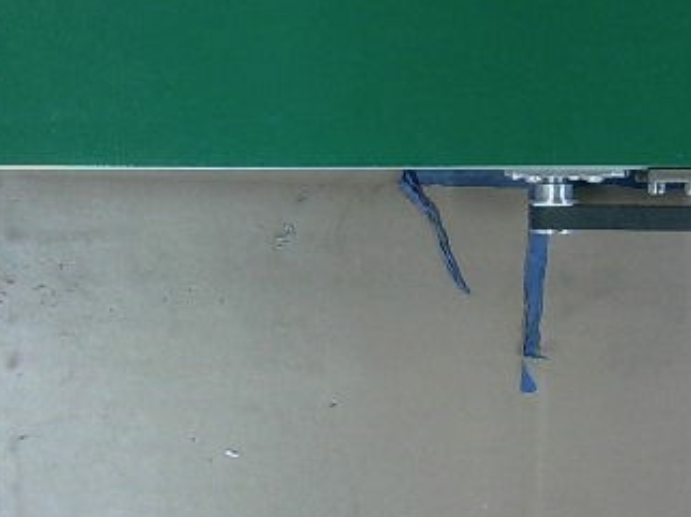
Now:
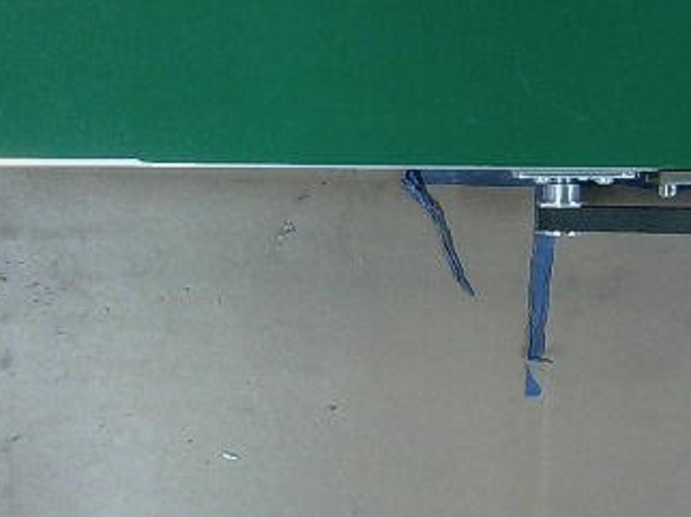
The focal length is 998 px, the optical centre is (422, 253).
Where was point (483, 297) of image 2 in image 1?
[479, 294]
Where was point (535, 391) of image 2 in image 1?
[531, 387]
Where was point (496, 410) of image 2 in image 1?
[493, 407]
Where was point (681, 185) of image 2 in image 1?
[669, 183]
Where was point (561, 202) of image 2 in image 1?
[553, 201]
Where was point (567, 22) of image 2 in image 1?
[558, 25]
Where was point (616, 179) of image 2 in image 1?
[607, 177]
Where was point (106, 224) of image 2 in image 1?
[110, 226]
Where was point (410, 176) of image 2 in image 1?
[407, 178]
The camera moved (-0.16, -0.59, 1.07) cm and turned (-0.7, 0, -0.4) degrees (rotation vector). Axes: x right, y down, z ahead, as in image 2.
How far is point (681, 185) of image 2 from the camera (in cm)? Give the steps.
Match in image 1: (669, 183)
Lens distortion: small
With the camera's turn undone = (669, 183) rotated by (0.7, 0, 0.4) degrees = (670, 172)
Disparity in y = 172 - 185 = -13 px
Pixels from centre = 172 - 253 = -81 px
Depth = (focal length × move down - pixels from centre × move ahead) / disparity = (998 × (-0.59) - (-81) × 1.07) / (-13) = (-588.82 - (-86.67)) / (-13) = -502.15 / (-13) = 38.6 cm
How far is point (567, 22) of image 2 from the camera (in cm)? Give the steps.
Match in image 1: (558, 25)
Lens distortion: small
With the camera's turn undone = (558, 25) rotated by (0.7, 0, 0.4) degrees = (560, 13)
Disparity in y = 13 - 22 = -9 px, too small to triangulate
Depth ≈ 38.0 cm
